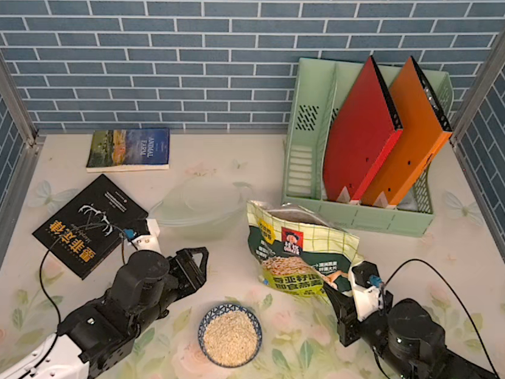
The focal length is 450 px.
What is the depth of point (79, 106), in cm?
120.6
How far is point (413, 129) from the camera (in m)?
0.895
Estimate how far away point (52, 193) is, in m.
1.099
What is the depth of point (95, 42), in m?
1.057
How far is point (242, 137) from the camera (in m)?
1.234
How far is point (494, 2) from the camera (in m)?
0.982
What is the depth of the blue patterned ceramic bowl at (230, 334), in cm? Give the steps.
Physical span ≈ 11.7 cm
Edge pixels: (198, 334), (261, 334)
Span in pixels = 261 - 198 = 63 px
Depth = focal length · physical span / span in pixels = 450 · 11.7 / 63 = 83.6 cm
